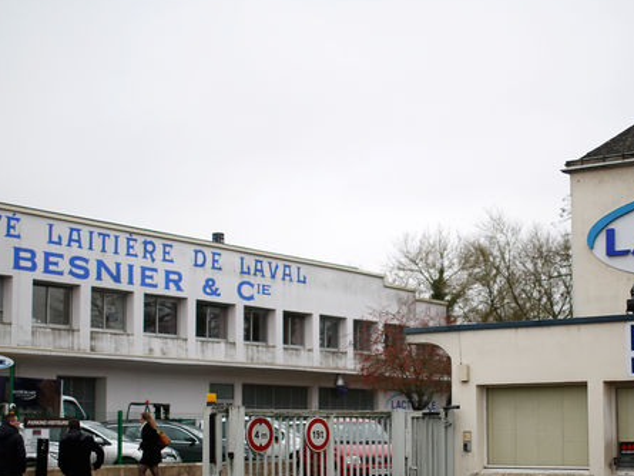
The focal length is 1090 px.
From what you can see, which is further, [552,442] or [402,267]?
[402,267]

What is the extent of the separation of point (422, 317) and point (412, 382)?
18.8 ft

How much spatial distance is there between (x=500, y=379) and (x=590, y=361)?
5.04 feet

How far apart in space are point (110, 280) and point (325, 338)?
12.8 m

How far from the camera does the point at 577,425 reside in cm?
1593

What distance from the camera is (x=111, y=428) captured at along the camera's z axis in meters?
30.1

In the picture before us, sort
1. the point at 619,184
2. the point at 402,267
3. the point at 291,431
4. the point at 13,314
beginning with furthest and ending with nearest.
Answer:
the point at 402,267, the point at 13,314, the point at 619,184, the point at 291,431

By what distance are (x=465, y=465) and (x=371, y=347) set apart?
115ft

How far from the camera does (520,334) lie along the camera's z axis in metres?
16.4

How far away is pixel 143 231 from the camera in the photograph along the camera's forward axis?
43.1 metres

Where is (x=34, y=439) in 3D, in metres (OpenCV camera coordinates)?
(-6.34, 4.55, 24.90)

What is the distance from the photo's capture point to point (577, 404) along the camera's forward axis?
1598cm

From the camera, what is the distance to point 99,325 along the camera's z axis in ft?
138

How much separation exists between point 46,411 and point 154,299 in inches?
278

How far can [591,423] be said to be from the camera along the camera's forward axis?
15.5 metres

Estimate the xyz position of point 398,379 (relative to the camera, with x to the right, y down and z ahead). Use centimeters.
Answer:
(362, 634, 4830)

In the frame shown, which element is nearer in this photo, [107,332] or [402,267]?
[107,332]

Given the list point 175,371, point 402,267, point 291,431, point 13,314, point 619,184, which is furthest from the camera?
point 402,267

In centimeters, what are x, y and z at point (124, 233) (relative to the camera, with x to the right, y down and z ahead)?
(-734, -17, 4247)

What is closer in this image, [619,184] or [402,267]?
[619,184]

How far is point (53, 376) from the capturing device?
40966 millimetres

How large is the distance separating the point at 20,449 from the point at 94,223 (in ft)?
85.4

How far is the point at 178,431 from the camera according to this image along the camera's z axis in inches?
1168
